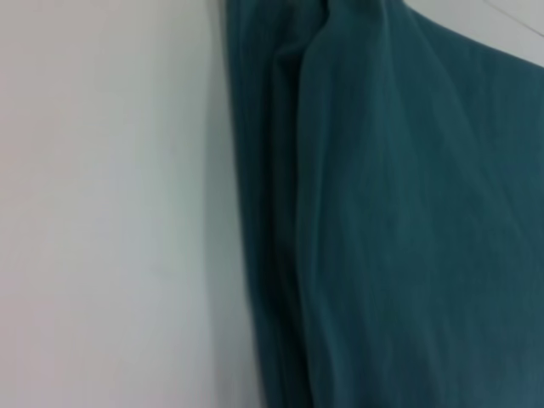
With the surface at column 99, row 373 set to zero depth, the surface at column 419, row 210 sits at 0.082 m.
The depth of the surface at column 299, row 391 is 0.193 m.
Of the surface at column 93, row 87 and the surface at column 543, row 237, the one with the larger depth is the surface at column 543, row 237.
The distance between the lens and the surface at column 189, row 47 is 0.220 m.
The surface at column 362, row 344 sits 0.194 m from the camera.
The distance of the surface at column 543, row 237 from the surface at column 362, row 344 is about 0.169 m.
